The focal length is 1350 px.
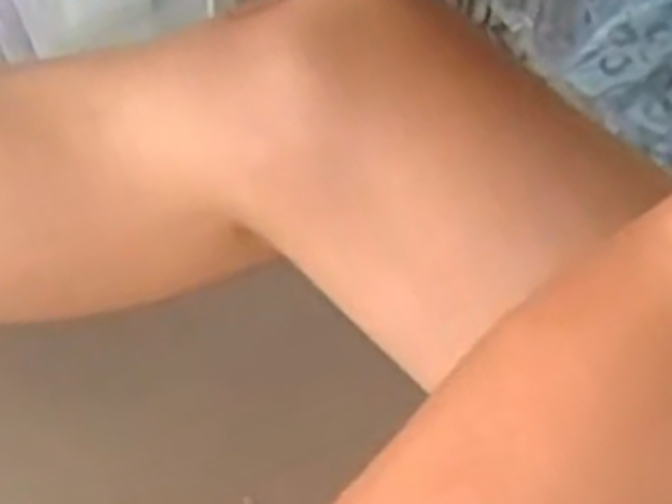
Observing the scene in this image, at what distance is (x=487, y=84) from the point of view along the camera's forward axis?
523 mm

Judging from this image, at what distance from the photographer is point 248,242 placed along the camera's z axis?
57.0 cm

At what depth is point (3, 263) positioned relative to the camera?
1.863ft

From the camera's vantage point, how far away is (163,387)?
643 millimetres

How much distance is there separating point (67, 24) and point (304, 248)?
1.007 feet

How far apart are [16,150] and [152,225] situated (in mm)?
66

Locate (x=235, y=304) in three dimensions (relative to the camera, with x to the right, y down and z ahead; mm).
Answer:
(-47, 25, 639)

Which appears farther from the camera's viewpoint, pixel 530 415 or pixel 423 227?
pixel 423 227

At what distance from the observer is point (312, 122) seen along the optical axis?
0.528 m

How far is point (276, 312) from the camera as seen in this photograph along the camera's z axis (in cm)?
64.3

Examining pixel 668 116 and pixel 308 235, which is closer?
pixel 308 235

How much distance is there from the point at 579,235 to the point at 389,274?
7.4 centimetres

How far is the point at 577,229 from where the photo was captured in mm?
495

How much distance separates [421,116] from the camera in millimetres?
517

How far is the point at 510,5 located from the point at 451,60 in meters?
0.370

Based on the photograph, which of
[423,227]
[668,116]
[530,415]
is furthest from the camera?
[668,116]

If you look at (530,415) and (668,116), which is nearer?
(530,415)

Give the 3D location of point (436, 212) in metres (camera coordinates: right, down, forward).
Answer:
(0.037, -0.015, 0.508)

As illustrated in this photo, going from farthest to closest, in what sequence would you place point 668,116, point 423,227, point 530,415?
point 668,116
point 423,227
point 530,415

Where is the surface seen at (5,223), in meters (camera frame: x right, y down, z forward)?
(-0.139, -0.012, 0.559)

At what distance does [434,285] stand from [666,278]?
0.118 meters

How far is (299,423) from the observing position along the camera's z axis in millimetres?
649

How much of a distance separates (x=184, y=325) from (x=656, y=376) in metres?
0.282
